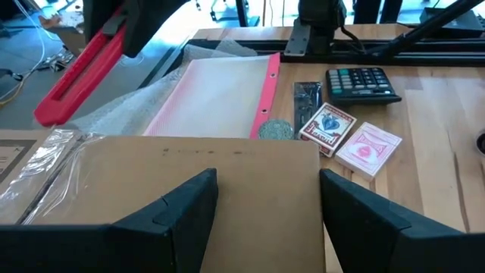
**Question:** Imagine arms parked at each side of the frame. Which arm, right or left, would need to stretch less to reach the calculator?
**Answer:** Right

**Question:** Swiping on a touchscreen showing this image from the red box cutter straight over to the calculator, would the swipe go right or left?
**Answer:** Right

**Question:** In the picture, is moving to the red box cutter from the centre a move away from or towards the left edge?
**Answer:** Towards

